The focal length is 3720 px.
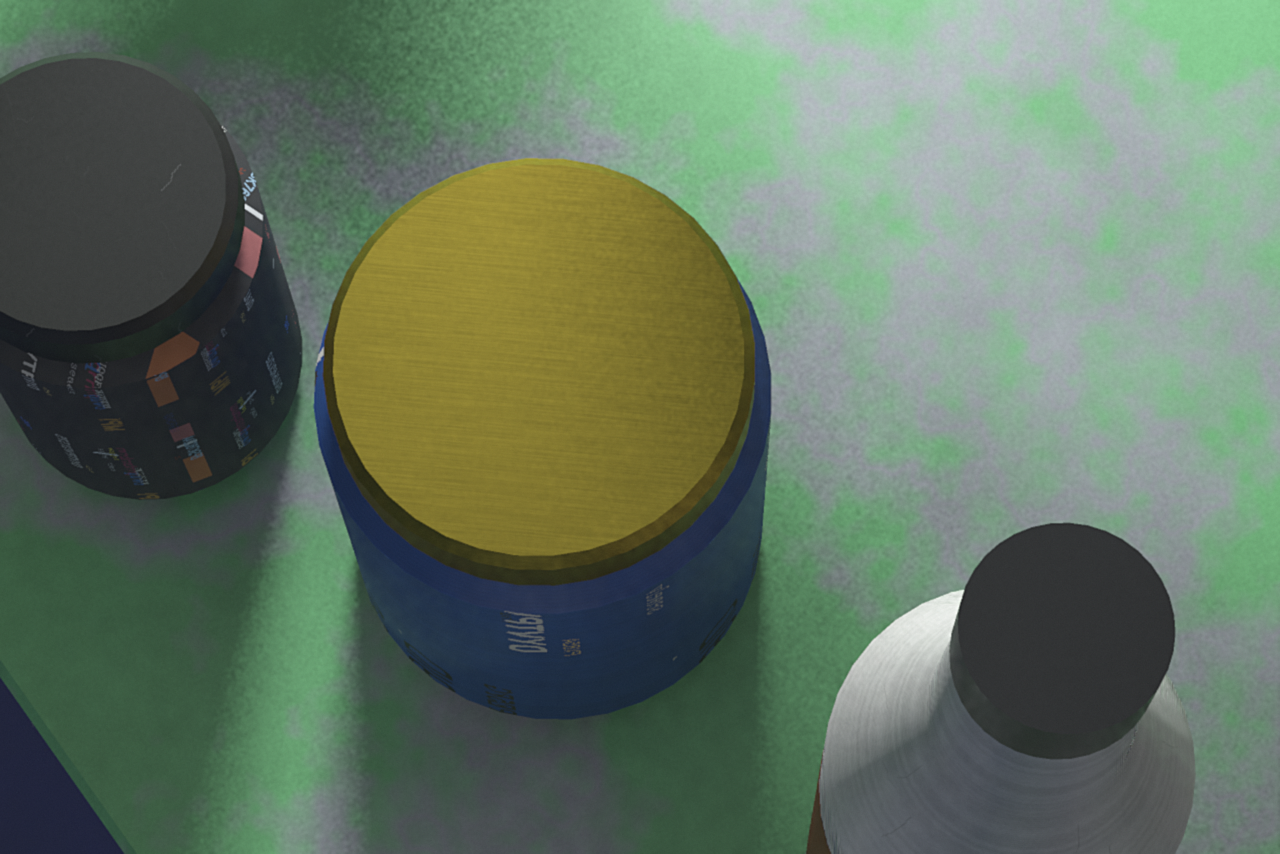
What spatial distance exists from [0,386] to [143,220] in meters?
0.062

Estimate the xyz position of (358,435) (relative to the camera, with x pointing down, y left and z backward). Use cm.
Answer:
(0.1, 4.9, -64.4)

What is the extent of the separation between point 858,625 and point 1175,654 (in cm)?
6.4

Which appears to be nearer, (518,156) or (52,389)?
(52,389)

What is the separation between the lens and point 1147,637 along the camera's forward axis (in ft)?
1.677

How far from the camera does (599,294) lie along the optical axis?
65.1cm

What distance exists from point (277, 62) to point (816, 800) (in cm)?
23.3

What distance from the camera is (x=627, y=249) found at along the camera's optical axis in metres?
0.654

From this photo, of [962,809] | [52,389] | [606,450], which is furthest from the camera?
[52,389]

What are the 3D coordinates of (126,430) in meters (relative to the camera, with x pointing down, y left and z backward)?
(0.001, 0.098, -0.706)

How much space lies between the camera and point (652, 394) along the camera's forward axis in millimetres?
646

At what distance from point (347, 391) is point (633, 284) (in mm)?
53

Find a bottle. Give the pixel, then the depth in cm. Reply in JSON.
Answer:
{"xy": [1016, 714], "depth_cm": 50.8}

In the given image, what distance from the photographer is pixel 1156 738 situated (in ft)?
1.885

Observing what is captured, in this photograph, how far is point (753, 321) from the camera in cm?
66.9

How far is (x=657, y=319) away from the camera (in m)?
0.650

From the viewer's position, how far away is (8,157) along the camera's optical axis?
0.672m

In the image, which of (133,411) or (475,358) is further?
(133,411)
